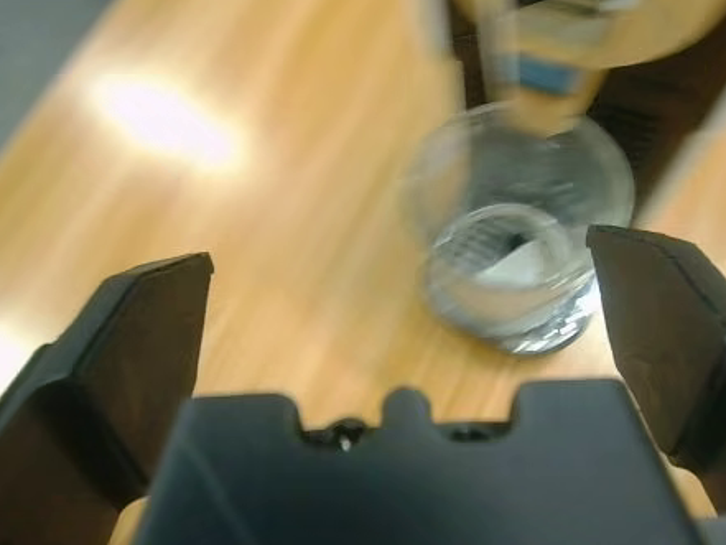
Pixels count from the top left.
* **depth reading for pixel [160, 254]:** 31.7 centimeters
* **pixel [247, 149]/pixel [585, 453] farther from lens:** pixel [247, 149]
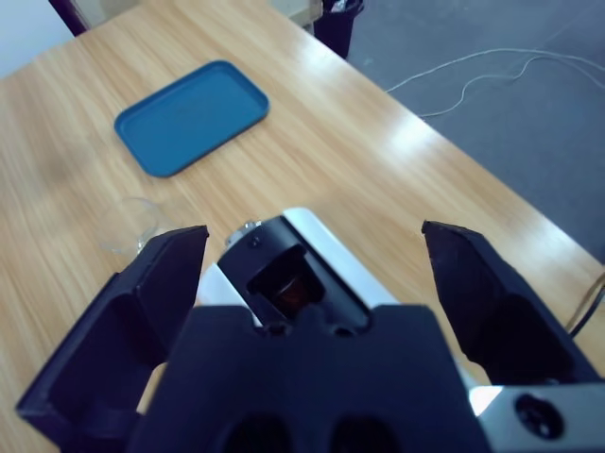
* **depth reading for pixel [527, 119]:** 140.1 centimeters
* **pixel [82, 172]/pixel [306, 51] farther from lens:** pixel [306, 51]
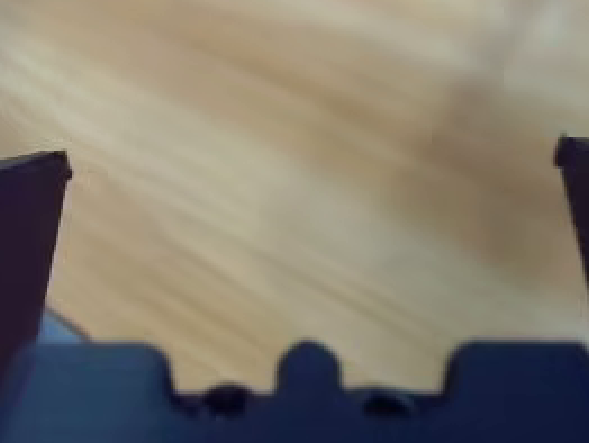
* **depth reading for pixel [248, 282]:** 35.1 centimeters
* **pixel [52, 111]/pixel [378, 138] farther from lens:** pixel [52, 111]
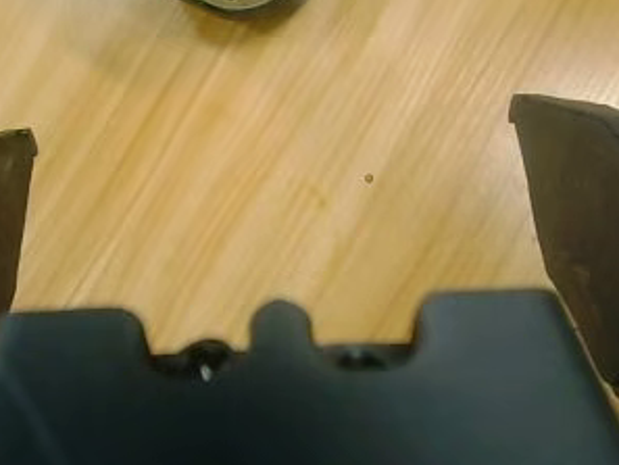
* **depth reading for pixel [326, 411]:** 5.1 centimeters
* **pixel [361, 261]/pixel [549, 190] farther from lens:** pixel [361, 261]
